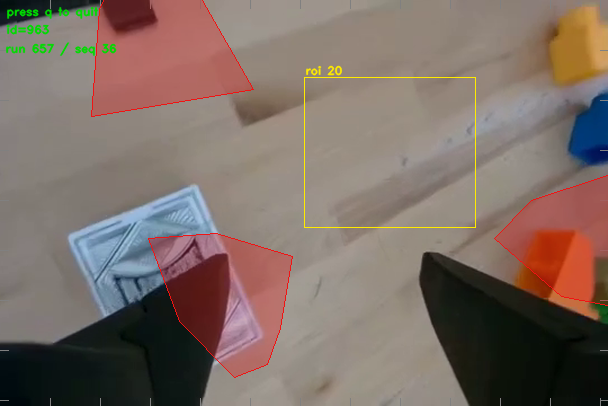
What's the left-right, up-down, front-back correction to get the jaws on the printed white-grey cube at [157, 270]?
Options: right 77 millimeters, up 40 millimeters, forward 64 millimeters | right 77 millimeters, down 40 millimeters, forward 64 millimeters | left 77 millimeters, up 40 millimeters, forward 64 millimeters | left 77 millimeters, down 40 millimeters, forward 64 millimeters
left 77 millimeters, down 40 millimeters, forward 64 millimeters
